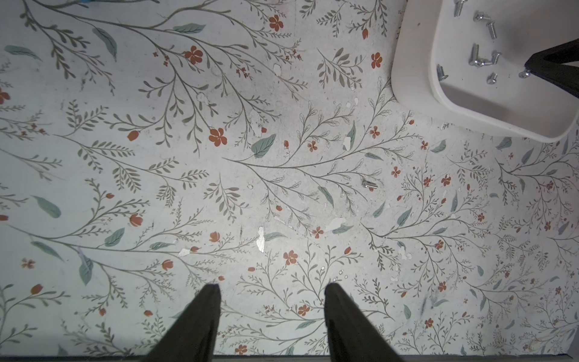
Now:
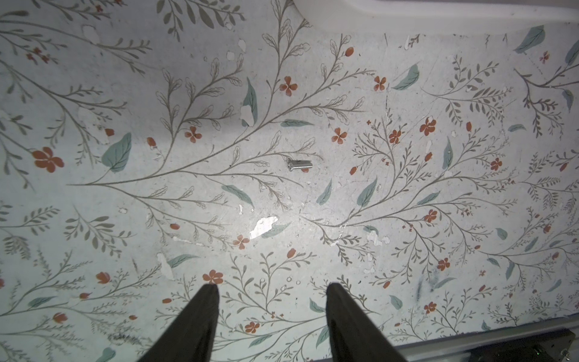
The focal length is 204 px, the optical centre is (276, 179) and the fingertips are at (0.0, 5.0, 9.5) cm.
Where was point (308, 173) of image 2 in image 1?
[372, 192]
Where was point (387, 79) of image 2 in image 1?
[428, 144]
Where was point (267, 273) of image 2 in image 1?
[327, 263]
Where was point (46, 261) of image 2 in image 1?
[181, 212]
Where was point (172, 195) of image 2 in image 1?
[285, 184]
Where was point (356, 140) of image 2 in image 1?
[405, 177]
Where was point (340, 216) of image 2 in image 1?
[384, 229]
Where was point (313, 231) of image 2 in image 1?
[365, 237]
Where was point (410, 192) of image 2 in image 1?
[429, 223]
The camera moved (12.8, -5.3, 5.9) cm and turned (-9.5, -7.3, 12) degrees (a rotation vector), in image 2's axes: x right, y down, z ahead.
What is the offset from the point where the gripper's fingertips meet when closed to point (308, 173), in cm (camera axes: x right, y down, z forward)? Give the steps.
In image 1: (372, 192)
Lens distortion: small
Without the rotation = (372, 192) rotated by (9.5, 7.3, -12) degrees = (404, 133)
Shift in x = 404 - 308 = 96 px
Pixels from centre = 404 - 276 = 128 px
Depth = (focal length * move right - pixels from centre * move ahead) / shift = (204 * 12.8 - 128 * 5.9) / 96 = (2611.2 - 755.2) / 96 = 1856 / 96 = 19.3 cm
Right of the camera = (x - centre x) * depth / focal length = (308 - 276) * 19.3 / 204 = 3.0 cm
Down from the camera = (y - centre y) * depth / focal length = (173 - 179) * 19.3 / 204 = -0.6 cm
From the fingertips = (right, down, depth) - fingertips = (3.0, -0.6, 19.3) - (0.0, 5.0, 9.5) = (3.0, -5.6, 9.8) cm
Would the fingertips close on that exact spot? no
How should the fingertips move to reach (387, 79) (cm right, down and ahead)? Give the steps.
In image 1: (428, 144)
Lens distortion: small
Without the rotation = (428, 144) rotated by (9.5, 7.3, -12) degrees = (467, 61)
Shift in x = 467 - 387 = 80 px
Pixels from centre = 467 - 276 = 191 px
Depth = (focal length * move right - pixels from centre * move ahead) / shift = (204 * 12.8 - 191 * 5.9) / 80 = (2611.2 - 1126.9) / 80 = 1484.3 / 80 = 18.6 cm
Right of the camera ≈ 10.3 cm
Down from the camera ≈ -8.6 cm
From the fingertips = (right, down, depth) - fingertips = (10.3, -8.6, 18.6) - (0.0, 5.0, 9.5) = (10.3, -13.6, 9.1) cm
Would the fingertips close on that exact spot? no
